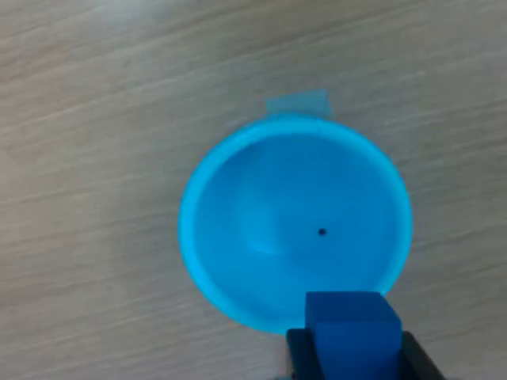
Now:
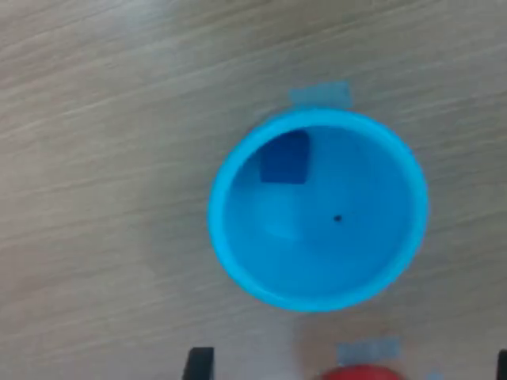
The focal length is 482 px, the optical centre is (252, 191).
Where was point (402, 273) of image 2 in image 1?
[387, 290]
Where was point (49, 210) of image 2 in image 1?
[15, 223]
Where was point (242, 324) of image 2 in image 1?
[219, 344]
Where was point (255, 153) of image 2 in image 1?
[231, 163]
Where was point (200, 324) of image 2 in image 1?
[175, 345]
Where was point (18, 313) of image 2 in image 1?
out of view
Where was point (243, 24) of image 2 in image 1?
[218, 30]
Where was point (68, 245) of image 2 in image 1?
[35, 261]
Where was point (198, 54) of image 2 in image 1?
[171, 60]
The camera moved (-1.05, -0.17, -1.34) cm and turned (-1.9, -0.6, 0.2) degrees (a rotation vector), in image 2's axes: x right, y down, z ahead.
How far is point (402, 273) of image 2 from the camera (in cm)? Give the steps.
In image 1: (387, 290)
Lens distortion: small
Without the rotation = (387, 290) rotated by (1.9, 0.6, -0.2) degrees = (392, 273)
Parallax in x = 392 - 402 = -10 px
Pixels from centre = 392 - 252 = 140 px
Depth = (focal length * move right - pixels from centre * move ahead) / parallax = (482 * (-1.05) - 140 * (-1.34)) / (-10) = (-506.1 - (-187.6)) / (-10) = -318.5 / (-10) = 31.9 cm
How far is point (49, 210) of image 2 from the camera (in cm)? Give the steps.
In image 1: (15, 223)
Lens distortion: small
Without the rotation = (15, 223) rotated by (1.9, 0.6, -0.2) degrees = (22, 208)
Parallax in x = 22 - 49 = -27 px
Pixels from centre = 22 - 252 = -230 px
Depth = (focal length * move right - pixels from centre * move ahead) / parallax = (482 * (-1.05) - (-230) * (-1.34)) / (-27) = (-506.1 - 308.2) / (-27) = -814.3 / (-27) = 30.2 cm
